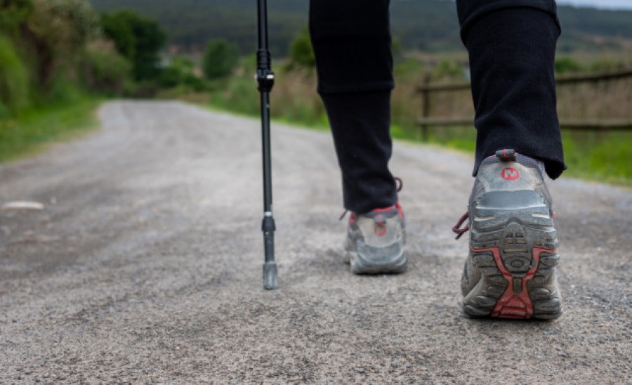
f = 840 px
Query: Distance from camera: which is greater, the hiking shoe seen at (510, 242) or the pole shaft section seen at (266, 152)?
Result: the pole shaft section
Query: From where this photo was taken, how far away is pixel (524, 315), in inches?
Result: ~40.4 in
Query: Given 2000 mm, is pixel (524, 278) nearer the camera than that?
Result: yes
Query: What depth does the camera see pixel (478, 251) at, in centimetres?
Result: ~99.2 cm
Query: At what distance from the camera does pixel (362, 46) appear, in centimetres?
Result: ~122.0 cm
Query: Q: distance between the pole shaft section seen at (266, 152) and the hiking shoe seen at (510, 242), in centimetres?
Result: ~42.4 cm
